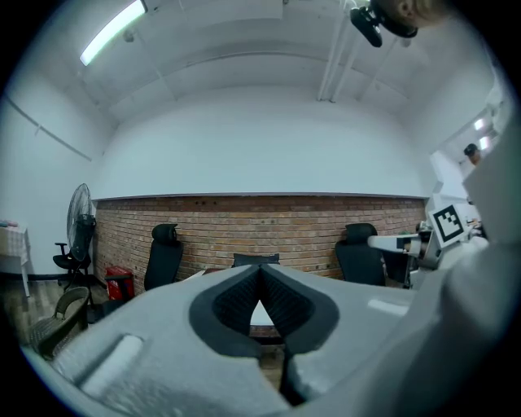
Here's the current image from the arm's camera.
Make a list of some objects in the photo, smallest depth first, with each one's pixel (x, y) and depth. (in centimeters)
- black office chair: [239, 260], 75.1 cm
- black office chair: [360, 263], 81.8 cm
- black office chair: [166, 252], 84.6 cm

